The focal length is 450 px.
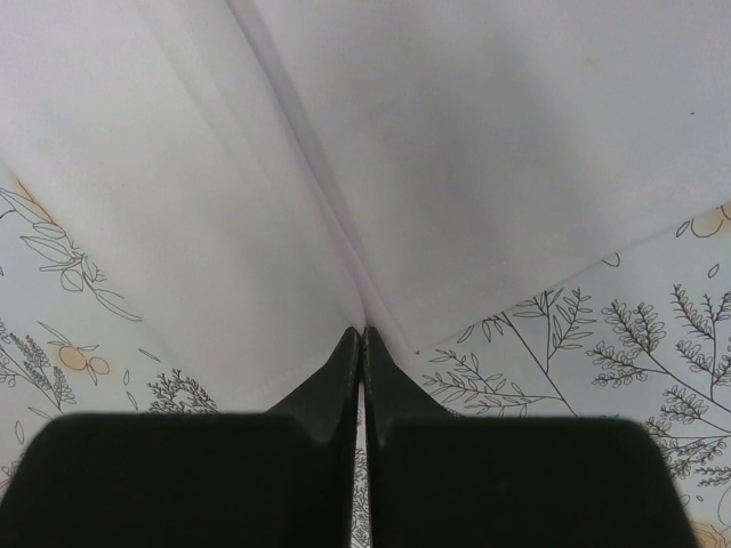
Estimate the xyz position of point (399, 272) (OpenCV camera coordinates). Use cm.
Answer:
(1.1, -0.2, 14.8)

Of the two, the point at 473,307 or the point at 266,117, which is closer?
the point at 266,117

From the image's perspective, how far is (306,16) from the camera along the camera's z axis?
11.8cm

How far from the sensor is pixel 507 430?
0.03 metres

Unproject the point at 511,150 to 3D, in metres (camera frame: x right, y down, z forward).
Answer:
(0.042, -0.037, 0.128)

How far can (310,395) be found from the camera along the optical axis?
88 mm

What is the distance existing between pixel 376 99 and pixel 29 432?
206 mm

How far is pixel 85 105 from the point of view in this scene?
0.13 m

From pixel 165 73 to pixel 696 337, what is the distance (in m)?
0.19

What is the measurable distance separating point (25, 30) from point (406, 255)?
0.417 ft

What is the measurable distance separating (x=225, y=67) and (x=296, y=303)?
76 mm

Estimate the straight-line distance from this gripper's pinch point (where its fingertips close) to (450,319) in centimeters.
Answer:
3.1

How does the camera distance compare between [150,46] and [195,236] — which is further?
[195,236]

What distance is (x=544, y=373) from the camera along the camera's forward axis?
0.526 feet

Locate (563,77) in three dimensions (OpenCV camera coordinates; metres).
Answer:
(0.053, -0.054, 0.119)

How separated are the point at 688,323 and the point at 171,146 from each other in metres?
0.17

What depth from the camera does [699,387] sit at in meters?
0.16

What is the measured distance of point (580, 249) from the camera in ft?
0.46

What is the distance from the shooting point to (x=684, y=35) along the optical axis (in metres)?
0.11

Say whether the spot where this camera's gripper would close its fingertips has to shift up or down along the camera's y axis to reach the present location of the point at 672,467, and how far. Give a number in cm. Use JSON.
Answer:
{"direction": "down", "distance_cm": 5.5}

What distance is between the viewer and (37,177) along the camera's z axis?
0.475ft

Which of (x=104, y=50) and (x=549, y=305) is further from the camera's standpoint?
(x=549, y=305)

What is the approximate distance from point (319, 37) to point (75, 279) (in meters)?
0.12

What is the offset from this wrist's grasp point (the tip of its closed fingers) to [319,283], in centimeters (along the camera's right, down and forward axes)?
(-1.4, -1.8, 0.3)

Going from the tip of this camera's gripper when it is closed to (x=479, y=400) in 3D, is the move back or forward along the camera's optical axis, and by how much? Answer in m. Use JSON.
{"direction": "forward", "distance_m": 0.018}
